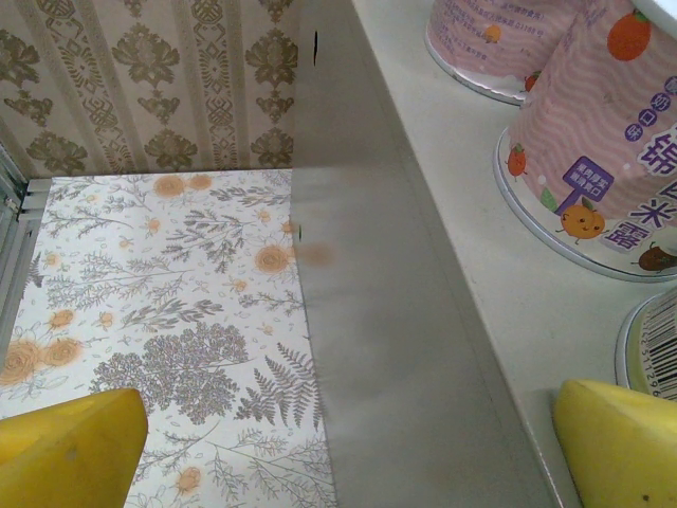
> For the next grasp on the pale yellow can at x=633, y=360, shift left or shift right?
right
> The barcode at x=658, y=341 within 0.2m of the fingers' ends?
yes
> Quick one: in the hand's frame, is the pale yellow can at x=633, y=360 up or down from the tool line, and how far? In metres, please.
0.003 up
